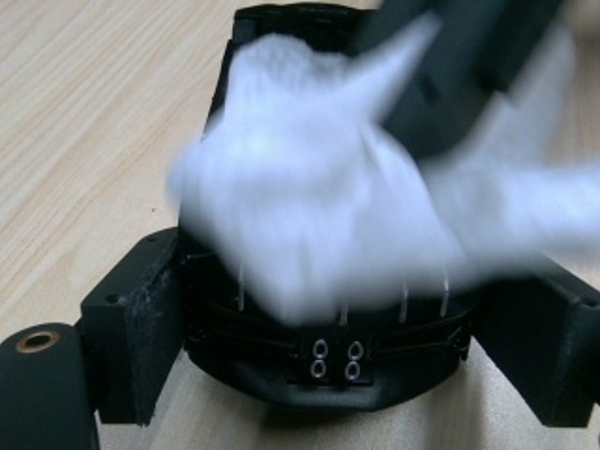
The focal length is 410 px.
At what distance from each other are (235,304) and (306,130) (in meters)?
0.035

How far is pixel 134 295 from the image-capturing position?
0.204 ft

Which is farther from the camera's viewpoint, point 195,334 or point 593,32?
point 593,32

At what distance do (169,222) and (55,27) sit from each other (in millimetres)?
158

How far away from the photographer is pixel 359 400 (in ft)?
0.251

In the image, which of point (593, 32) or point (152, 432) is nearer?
point (152, 432)

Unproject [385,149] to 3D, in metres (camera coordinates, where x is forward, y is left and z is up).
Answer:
(0.068, -0.014, 0.013)

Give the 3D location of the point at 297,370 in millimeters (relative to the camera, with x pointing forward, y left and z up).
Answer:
(77, 1, -27)

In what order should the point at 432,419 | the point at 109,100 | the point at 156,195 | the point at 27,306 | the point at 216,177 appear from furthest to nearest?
the point at 109,100 > the point at 156,195 > the point at 27,306 > the point at 432,419 > the point at 216,177

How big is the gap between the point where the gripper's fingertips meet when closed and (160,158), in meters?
0.081

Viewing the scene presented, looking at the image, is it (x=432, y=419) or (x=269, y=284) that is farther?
(x=432, y=419)

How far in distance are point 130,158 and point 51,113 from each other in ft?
0.171

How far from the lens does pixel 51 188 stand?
15.0 cm

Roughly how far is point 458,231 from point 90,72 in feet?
0.629

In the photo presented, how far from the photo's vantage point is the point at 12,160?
160 millimetres

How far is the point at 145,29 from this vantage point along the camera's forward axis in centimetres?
20.8

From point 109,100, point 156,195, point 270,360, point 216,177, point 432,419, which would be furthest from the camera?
point 109,100

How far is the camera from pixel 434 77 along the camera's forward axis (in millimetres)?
67

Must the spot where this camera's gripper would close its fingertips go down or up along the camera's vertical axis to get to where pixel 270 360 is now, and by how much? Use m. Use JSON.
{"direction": "down", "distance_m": 0.019}

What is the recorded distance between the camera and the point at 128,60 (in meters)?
0.192

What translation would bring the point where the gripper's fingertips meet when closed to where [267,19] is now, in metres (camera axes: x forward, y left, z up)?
(0.002, 0.016, 0.066)

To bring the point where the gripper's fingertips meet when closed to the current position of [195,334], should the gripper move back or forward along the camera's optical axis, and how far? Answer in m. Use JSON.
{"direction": "back", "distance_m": 0.030}

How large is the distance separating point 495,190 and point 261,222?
36 mm

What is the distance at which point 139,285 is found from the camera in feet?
0.213

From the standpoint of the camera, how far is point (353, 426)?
0.100 meters

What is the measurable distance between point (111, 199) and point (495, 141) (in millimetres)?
124

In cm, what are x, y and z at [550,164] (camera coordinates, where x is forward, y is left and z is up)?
(14.2, -8.7, 2.1)
